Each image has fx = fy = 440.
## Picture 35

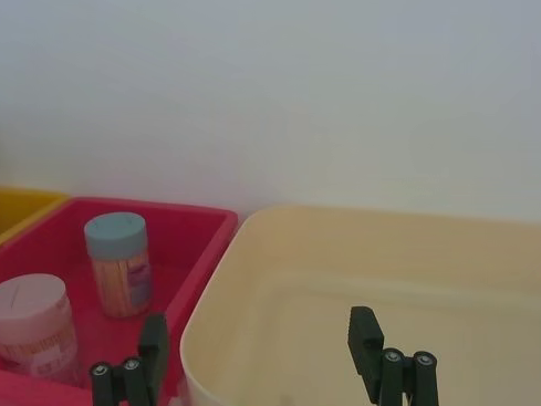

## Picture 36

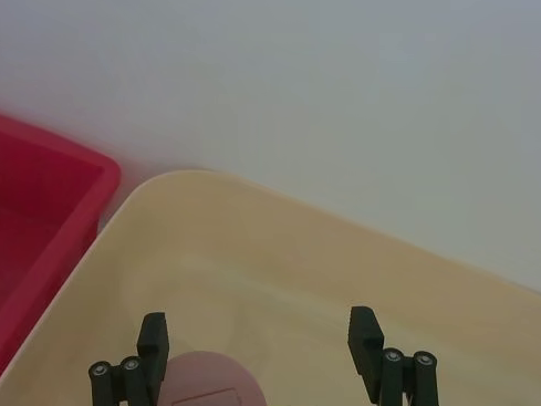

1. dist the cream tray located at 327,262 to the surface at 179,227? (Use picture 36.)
Approximately 10.2 centimeters.
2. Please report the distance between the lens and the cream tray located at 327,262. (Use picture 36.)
Approximately 29.7 centimeters.
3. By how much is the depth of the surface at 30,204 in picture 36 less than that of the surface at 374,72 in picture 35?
9.0 centimeters.
